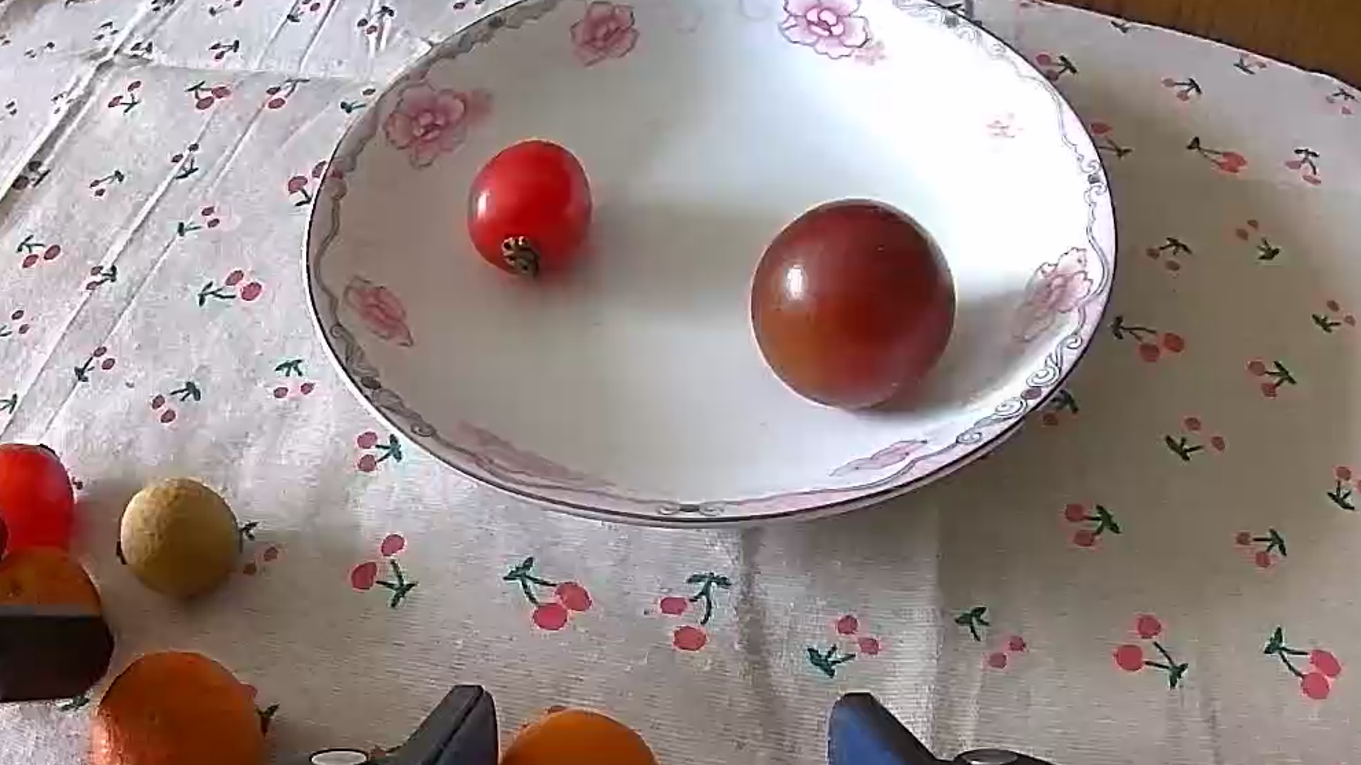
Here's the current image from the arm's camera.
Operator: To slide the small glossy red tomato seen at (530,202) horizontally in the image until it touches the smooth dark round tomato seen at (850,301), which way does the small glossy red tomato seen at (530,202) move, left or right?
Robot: Right
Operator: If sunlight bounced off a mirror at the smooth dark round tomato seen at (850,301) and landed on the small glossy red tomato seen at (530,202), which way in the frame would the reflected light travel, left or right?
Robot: Left
